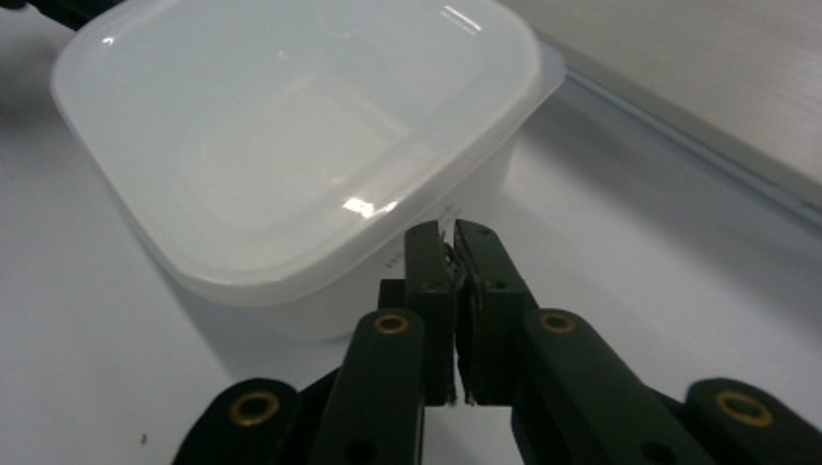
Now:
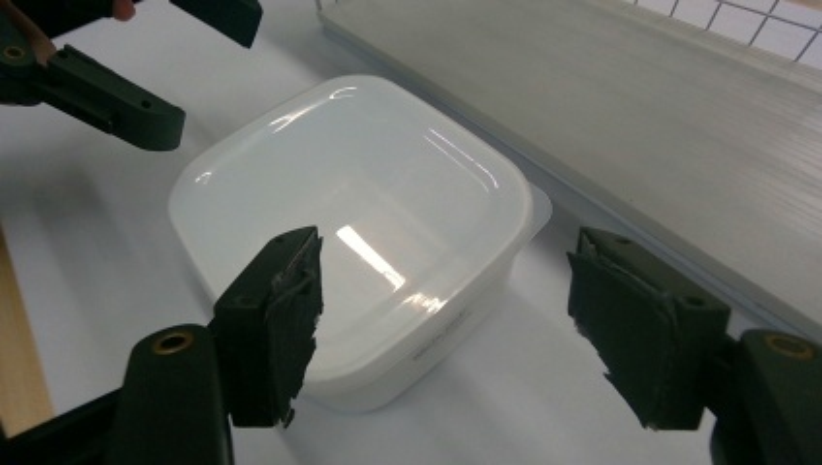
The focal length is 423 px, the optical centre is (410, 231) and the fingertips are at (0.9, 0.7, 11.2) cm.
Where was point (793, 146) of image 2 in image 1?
out of view
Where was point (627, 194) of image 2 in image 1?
[646, 80]
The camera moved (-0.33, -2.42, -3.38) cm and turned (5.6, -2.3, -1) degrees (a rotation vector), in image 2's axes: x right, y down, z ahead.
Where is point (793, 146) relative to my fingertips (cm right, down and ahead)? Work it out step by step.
In image 1: out of view, so can't triangulate
Depth by eye: about 20.9 cm
Right of the camera: about 19.2 cm
Down from the camera: about -4.3 cm
Offset = (right, down, depth) - fingertips = (19.2, -4.3, 20.9) - (0.9, 0.7, 11.2) = (18.3, -5.0, 9.7) cm
Would the fingertips close on that exact spot? no
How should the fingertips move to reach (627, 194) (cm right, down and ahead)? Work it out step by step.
In image 1: (646, 80)
Lens distortion: small
Without the rotation = (646, 80) rotated by (-5.6, 2.3, 1) degrees = (664, 126)
Parallax in y = 126 - 194 = -68 px
Pixels from centre = 126 - 231 = -105 px
Depth = (focal length * move down - pixels from centre * move ahead) / parallax = (423 * (-2.42) - (-105) * (-3.38)) / (-68) = (-1023.66 - 354.9) / (-68) = -1378.56 / (-68) = 20.3 cm
Right of the camera = (x - centre x) * depth / focal length = (627 - 410) * 20.3 / 423 = 10.4 cm
Down from the camera = (y - centre y) * depth / focal length = (194 - 231) * 20.3 / 423 = -1.8 cm
Offset = (right, down, depth) - fingertips = (10.4, -1.8, 20.3) - (0.9, 0.7, 11.2) = (9.5, -2.5, 9.1) cm
Would the fingertips close on that exact spot? no
